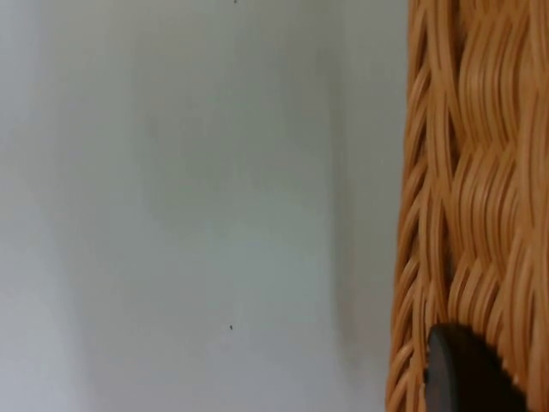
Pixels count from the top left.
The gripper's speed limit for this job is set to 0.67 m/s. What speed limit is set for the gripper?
0.67 m/s
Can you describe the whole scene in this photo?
A plain, pale grey surface with soft shadows and a couple of tiny dark specks fills most of the view. Along the right side is a tan-brown woven, wicker-like object. A dark, blurry shape pokes in at the bottom right.
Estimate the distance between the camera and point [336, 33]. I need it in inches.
9.2 inches
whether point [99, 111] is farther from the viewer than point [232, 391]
no
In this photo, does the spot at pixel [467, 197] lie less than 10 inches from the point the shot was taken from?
yes
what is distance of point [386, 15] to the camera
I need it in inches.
9.2 inches
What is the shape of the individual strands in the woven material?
The strands are thin, rounded and curved.
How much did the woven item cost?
The photo can't show what the woven item cost, so I can't tell.
